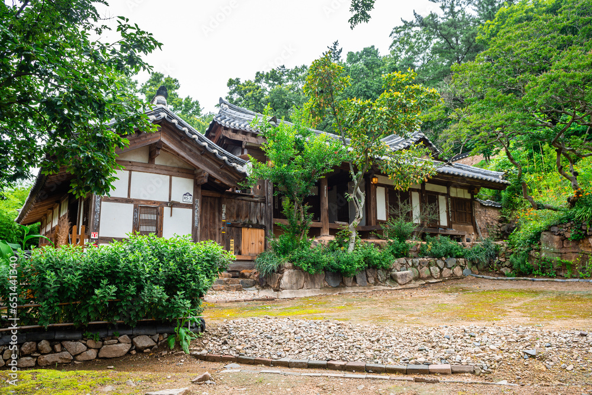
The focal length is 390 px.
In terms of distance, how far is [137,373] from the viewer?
491 centimetres

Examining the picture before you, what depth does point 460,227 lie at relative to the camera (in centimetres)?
1983

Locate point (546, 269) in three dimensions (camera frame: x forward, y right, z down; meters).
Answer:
(14.86, 9.57, 2.73)

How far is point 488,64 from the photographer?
13828 millimetres

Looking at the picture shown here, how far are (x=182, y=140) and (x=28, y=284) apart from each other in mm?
7540

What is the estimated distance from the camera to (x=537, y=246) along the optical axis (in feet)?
50.2

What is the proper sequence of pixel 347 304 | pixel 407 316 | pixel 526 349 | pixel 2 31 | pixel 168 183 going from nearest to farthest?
pixel 2 31 → pixel 526 349 → pixel 407 316 → pixel 347 304 → pixel 168 183

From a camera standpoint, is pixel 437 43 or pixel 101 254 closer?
pixel 101 254

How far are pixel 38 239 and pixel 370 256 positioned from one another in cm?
1651

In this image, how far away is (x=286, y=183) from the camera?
13133 mm

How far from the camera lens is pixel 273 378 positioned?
4766 millimetres

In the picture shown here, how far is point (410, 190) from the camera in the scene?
59.3 ft

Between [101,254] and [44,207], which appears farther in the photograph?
[44,207]

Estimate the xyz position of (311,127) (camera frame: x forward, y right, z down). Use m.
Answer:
(15.30, 0.59, -2.75)

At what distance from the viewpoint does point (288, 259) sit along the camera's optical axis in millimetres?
12594

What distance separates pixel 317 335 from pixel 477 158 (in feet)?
94.3

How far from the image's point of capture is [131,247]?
6.08 m

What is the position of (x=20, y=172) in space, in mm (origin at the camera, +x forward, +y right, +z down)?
(5766, -4082, -368)

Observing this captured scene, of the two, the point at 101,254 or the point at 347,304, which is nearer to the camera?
the point at 101,254

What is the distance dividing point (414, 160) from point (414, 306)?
19.6ft

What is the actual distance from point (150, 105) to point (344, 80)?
361 inches

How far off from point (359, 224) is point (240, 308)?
27.2 ft

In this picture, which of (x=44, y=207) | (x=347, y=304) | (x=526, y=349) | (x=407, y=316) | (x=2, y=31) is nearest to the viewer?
(x=2, y=31)
